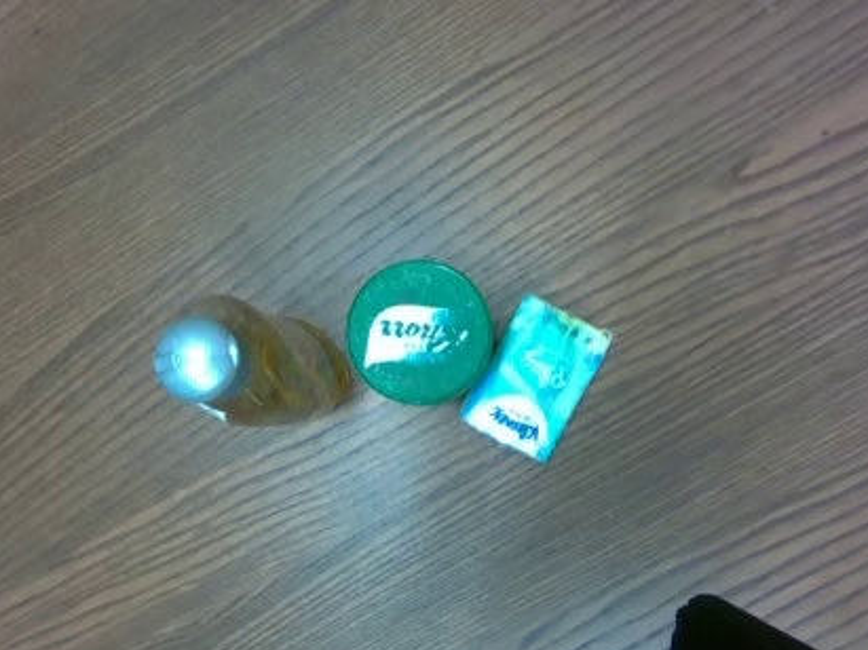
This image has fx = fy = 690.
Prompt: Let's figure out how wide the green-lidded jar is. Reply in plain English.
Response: Just about 6.3cm.

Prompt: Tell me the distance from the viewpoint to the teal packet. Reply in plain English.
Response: 34.7cm, roughly.

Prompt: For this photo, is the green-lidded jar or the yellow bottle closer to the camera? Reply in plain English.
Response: The closer one is the yellow bottle.

